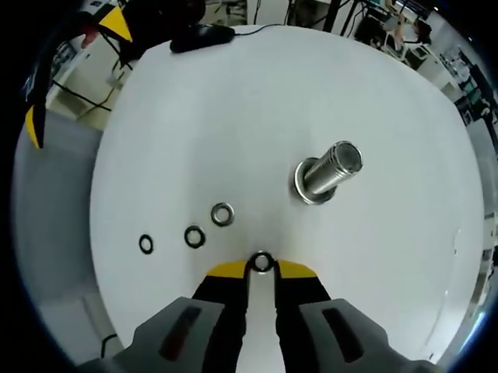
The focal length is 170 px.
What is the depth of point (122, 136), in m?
0.148
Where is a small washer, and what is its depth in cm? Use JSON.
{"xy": [220, 206], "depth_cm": 12.9}
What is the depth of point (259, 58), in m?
0.168
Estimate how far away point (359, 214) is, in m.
0.127
